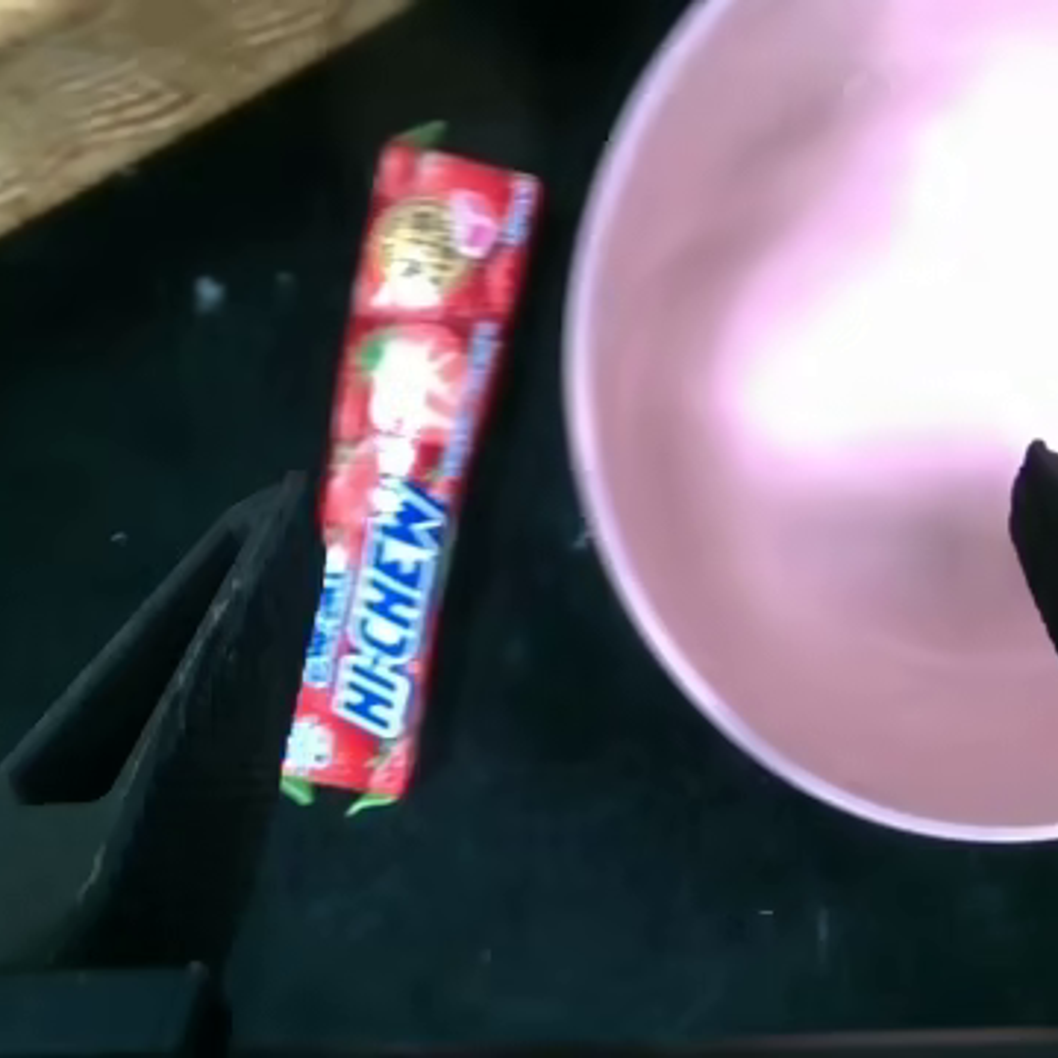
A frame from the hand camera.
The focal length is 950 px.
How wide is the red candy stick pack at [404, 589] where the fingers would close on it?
25mm.

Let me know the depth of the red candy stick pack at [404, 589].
181mm.

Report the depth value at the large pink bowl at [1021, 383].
199mm.

